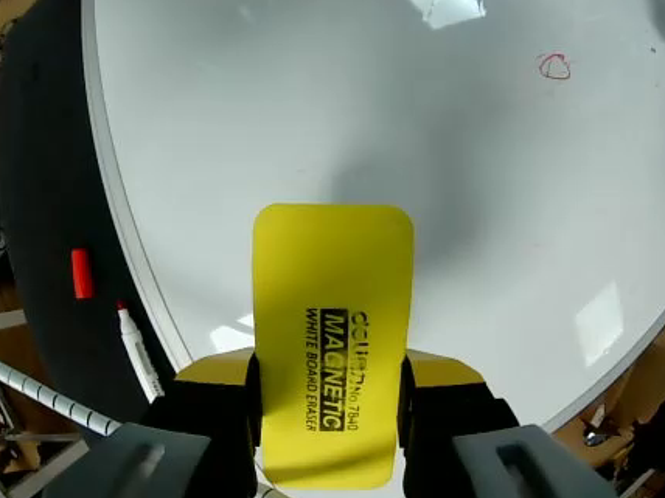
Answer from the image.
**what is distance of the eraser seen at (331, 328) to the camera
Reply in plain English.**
In camera coordinates, the eraser seen at (331, 328) has a depth of 9.0 centimeters.

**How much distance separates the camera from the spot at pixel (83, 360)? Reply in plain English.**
From the viewpoint of this photo, the spot at pixel (83, 360) is 20.9 centimeters away.

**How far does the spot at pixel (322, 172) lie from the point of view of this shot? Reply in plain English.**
Measured from the camera, the spot at pixel (322, 172) is 19.4 centimeters away.

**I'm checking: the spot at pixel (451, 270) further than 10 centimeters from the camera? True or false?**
True

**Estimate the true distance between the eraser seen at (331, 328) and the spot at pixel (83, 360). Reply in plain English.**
The distance of the eraser seen at (331, 328) from the spot at pixel (83, 360) is about 25.5 centimeters.

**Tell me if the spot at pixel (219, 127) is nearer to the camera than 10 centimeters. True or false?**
False

